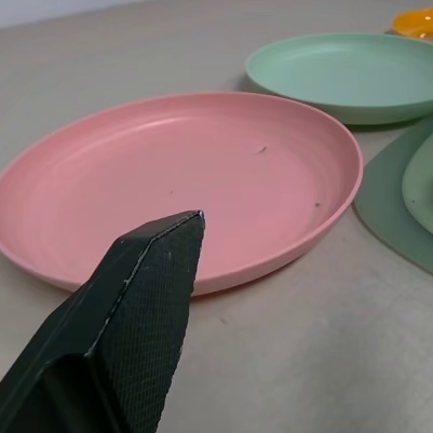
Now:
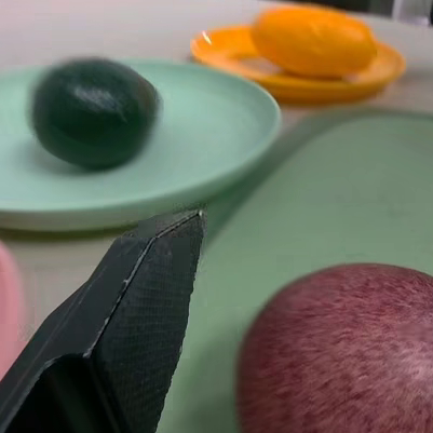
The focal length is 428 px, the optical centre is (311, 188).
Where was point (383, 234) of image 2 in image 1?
out of view
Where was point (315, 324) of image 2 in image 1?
out of view
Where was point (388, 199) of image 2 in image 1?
out of view
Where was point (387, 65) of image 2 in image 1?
out of view
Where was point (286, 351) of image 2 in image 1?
out of view
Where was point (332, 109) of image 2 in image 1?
out of view
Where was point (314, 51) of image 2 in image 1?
out of view
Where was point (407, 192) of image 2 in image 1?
out of view
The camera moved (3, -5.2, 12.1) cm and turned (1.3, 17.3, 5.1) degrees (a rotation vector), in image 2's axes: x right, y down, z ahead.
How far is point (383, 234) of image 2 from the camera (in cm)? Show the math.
In image 1: out of view, so can't triangulate
Depth by eye ≈ 19.0 cm
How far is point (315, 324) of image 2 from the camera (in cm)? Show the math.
In image 1: out of view, so can't triangulate
Depth by eye ≈ 8.5 cm
